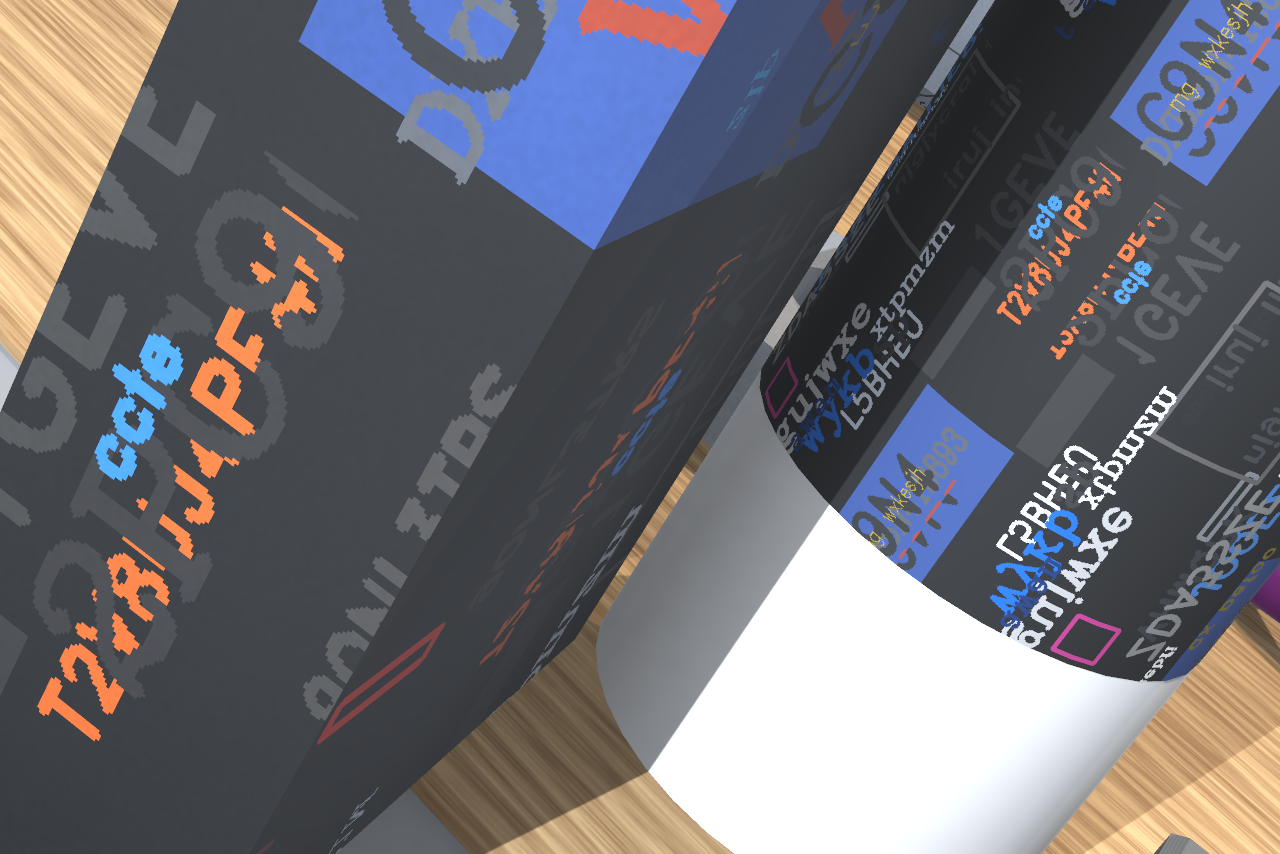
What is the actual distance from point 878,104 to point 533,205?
0.219 feet

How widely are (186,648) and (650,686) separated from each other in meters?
0.084

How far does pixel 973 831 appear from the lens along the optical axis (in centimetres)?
21.5

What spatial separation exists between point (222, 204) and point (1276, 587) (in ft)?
0.844

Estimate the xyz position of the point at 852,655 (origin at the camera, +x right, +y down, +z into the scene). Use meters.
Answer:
(0.022, 0.024, 0.206)

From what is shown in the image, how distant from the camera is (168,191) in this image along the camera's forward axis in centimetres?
13.8

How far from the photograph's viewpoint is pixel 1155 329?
0.610ft

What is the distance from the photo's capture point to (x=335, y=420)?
13.8 cm

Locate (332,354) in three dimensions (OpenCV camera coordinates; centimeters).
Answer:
(-2.1, -0.5, 13.7)

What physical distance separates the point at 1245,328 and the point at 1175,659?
0.042 metres

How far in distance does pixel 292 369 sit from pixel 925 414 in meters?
0.080

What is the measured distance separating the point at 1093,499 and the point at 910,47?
0.048 metres

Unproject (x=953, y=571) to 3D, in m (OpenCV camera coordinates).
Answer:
(0.032, 0.015, 0.200)

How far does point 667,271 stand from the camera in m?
0.151

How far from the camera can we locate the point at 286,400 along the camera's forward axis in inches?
5.48

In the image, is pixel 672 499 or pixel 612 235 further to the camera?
pixel 672 499

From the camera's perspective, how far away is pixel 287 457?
0.461ft

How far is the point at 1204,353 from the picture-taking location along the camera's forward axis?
18.6 centimetres

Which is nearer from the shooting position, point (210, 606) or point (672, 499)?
point (210, 606)

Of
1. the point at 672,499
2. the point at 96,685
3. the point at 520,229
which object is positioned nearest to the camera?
the point at 520,229

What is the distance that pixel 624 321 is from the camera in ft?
0.488

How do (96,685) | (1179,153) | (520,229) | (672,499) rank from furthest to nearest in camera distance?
(672,499), (1179,153), (96,685), (520,229)

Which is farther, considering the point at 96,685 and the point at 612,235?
the point at 96,685
